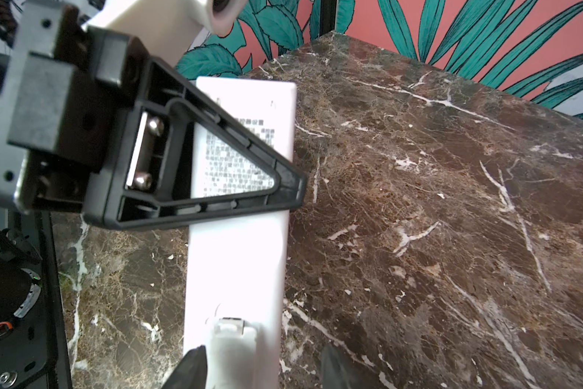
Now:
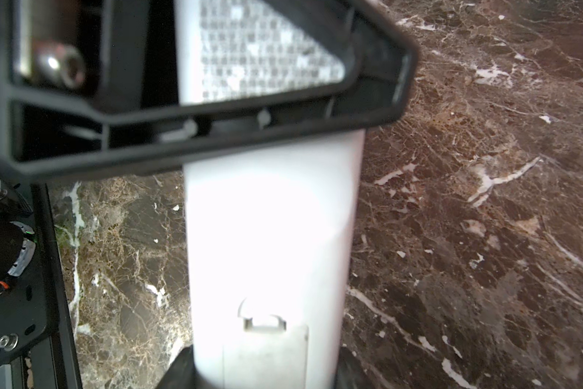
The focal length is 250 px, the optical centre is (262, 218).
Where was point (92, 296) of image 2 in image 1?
[91, 334]
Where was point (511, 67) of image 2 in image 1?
[418, 159]
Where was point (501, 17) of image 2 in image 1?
[410, 125]
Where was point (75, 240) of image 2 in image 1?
[77, 285]
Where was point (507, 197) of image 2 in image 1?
[419, 249]
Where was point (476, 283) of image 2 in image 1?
[401, 312]
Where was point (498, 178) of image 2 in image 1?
[412, 236]
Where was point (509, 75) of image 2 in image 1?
[417, 165]
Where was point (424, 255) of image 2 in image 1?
[364, 293]
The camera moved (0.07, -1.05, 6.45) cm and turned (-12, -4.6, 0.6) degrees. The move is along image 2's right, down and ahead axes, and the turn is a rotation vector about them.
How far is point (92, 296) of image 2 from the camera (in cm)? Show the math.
Match in image 1: (91, 334)
Lens distortion: small, but non-square pixels can throw off triangulation
Depth by eye ~ 23.9 cm
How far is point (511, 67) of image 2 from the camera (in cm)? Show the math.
Match in image 1: (418, 159)
Lens distortion: small, but non-square pixels can throw off triangulation
Depth by eye ~ 24.6 cm
